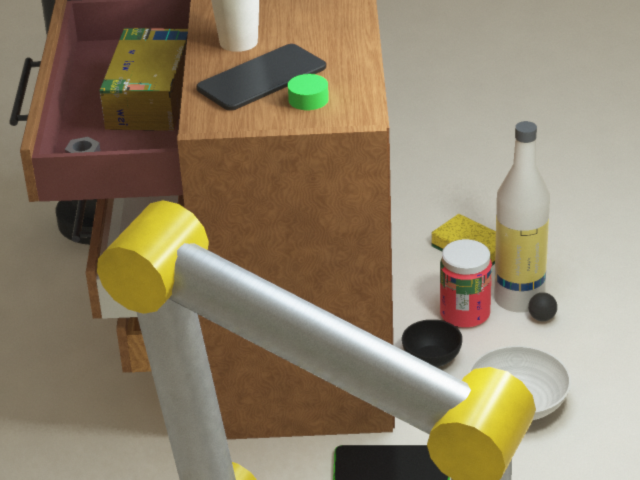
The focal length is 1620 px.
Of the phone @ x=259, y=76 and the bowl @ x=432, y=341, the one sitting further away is the bowl.
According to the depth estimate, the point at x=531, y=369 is 2.28 m from the camera.
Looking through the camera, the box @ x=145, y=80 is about 2.10 m away.
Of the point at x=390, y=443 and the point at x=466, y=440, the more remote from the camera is the point at x=390, y=443.
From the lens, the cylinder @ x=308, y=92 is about 1.96 m away.
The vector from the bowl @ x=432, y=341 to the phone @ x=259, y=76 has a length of 0.54 m.
